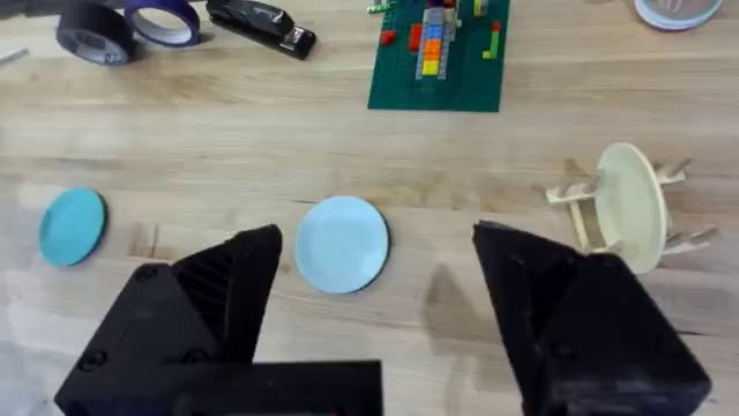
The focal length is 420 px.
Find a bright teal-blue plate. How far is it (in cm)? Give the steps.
Pixel: (71, 225)
Endpoints: (53, 263), (90, 189)
Apparent size = sqrt((90 - 53)^2 + (263 - 189)^2) = 83 px
Actual size: about 11.6 cm
Distance from the camera = focal length * actual size / apparent size = 420 * 11.6 / 83 = 58.7 cm
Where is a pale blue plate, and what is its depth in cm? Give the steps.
Pixel: (342, 242)
Endpoints: (342, 197), (342, 292)
Apparent size = 292 - 197 = 95 px
Actual size: about 11.2 cm
Distance from the camera = focal length * actual size / apparent size = 420 * 11.2 / 95 = 49.5 cm
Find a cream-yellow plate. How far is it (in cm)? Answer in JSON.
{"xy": [634, 207], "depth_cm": 35.8}
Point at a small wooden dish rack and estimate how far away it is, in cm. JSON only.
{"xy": [583, 202], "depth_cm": 43.6}
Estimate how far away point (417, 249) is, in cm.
47.3
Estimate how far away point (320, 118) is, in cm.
55.3
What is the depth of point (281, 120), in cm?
56.8
